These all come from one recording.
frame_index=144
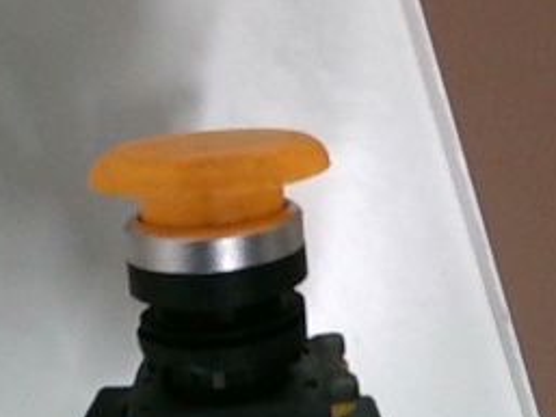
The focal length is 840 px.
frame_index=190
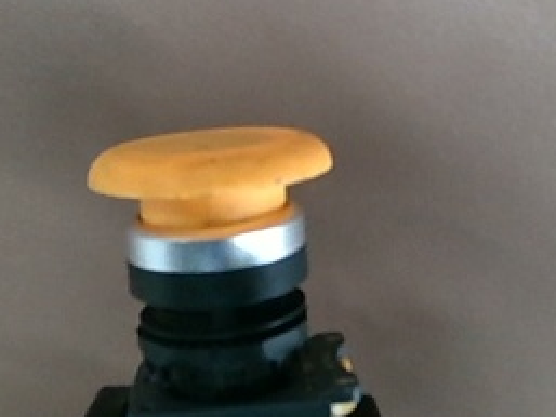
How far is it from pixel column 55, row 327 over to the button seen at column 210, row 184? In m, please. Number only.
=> 0.085
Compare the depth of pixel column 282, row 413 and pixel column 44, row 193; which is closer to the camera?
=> pixel column 282, row 413
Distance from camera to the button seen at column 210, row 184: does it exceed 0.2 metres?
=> No
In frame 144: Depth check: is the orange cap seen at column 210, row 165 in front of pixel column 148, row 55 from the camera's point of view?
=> Yes
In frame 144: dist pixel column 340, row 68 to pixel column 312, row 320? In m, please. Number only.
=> 0.069
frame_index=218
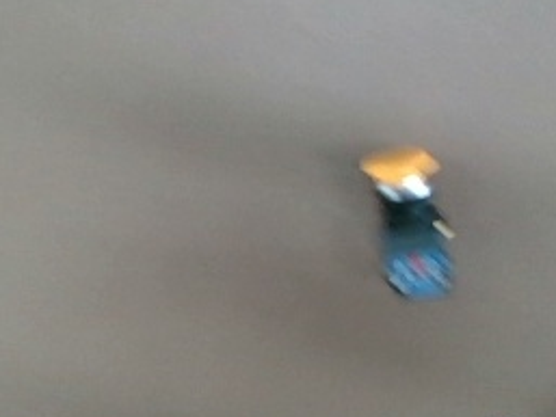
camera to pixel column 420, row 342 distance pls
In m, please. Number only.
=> 0.516
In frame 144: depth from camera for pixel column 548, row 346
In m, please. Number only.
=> 0.462
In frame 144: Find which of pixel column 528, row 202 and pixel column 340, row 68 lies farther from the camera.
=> pixel column 528, row 202
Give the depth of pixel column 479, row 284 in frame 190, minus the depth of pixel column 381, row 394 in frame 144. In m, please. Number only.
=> -0.049
